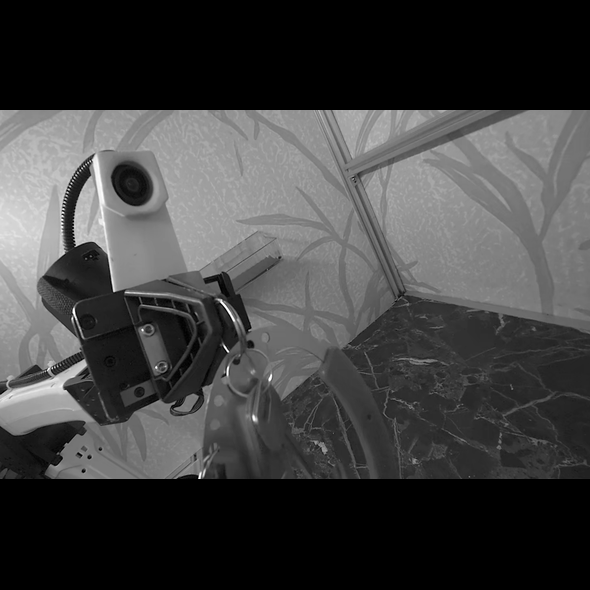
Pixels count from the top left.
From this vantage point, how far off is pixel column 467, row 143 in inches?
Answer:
21.4 in
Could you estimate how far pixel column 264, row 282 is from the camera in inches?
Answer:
30.8 in
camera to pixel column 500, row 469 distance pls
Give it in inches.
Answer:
15.5 in
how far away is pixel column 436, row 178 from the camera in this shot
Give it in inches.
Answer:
24.8 in
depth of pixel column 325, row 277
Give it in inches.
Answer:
33.7 in
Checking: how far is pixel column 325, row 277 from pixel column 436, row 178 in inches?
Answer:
14.1 in
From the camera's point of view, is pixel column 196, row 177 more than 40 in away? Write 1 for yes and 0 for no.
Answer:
0
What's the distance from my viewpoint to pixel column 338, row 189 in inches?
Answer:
32.8 in
